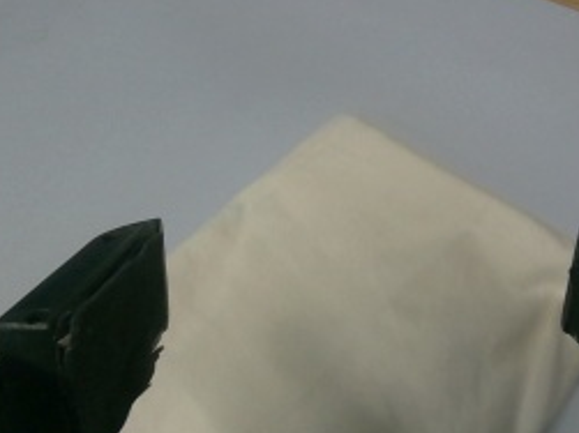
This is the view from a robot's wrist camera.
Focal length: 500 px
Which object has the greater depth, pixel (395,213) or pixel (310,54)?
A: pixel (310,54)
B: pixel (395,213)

A

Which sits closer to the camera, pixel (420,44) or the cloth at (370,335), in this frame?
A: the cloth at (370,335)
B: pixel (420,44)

A

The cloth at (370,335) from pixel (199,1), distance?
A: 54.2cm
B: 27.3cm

B

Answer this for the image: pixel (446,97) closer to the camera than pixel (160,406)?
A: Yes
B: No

B

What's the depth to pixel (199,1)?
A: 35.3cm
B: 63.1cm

A

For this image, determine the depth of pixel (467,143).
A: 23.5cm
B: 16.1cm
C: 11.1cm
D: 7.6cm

A

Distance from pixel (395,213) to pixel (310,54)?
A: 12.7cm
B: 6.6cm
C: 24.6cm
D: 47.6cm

A

